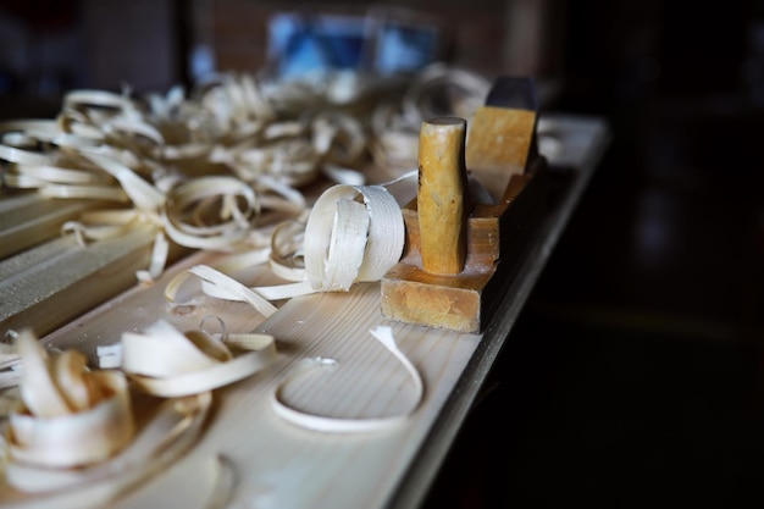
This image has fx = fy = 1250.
3D dist the pale white wood shaving at (341, 420) to the light brown wooden handle at (442, 195): 17.1 cm
the light brown wooden handle at (442, 195) width (real): 3.2 cm
the curled wood shaving at (191, 359) real-world length: 9.3 cm
the light brown wooden handle at (442, 195) tip-to-tip length: 9.7 cm
